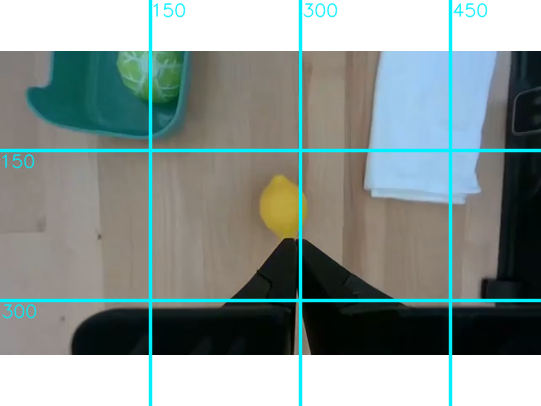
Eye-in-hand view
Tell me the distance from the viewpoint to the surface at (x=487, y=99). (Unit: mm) Roughly 277 mm.
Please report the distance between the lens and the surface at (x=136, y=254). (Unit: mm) 257 mm or so.
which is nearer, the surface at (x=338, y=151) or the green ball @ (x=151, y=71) I'd say the green ball @ (x=151, y=71).
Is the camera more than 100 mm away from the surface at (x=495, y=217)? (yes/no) Yes
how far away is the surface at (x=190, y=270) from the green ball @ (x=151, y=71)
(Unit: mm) My estimate is 175 mm.
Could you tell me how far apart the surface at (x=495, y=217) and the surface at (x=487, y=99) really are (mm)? I get 127 mm.
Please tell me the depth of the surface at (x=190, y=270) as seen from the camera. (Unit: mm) Depth: 263 mm.
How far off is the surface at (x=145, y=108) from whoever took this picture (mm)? Around 246 mm.
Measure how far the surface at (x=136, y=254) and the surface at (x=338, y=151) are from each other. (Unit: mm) 219 mm
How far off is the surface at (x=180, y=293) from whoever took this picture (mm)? It's about 264 mm away.
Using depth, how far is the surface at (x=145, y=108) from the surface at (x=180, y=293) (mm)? Looks like 176 mm.
